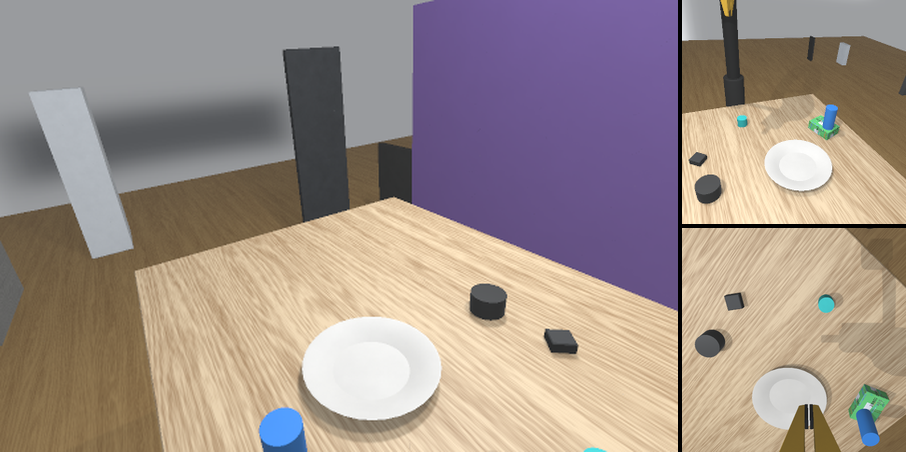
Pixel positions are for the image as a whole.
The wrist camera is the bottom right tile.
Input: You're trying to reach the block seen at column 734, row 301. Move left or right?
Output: left
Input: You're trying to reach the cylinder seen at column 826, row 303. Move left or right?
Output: right
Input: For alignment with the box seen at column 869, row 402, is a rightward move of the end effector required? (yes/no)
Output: yes
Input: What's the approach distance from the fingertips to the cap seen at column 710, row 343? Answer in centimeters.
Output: 30.5 centimeters
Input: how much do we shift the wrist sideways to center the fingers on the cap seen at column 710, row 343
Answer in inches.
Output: left by 7.8 inches
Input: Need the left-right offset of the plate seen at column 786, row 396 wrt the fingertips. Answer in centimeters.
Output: left by 4.8 centimeters
